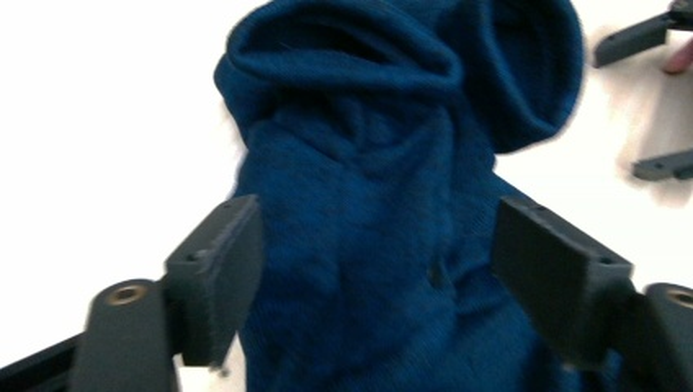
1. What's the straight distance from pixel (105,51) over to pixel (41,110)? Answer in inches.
2.1in.
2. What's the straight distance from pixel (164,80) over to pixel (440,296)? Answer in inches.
8.1in.
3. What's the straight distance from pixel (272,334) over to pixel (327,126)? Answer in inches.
4.1in.
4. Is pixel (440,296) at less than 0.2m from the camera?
Yes.
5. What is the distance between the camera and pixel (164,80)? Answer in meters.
0.223m.
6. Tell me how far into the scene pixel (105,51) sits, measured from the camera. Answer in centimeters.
22.7cm.
